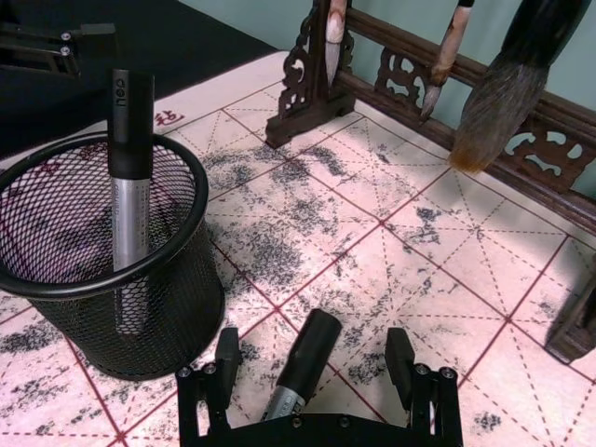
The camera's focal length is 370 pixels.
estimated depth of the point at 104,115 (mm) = 340
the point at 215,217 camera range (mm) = 262
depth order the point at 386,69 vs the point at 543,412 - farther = point at 386,69
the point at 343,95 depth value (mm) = 335
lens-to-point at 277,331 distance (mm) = 209
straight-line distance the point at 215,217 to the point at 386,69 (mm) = 158
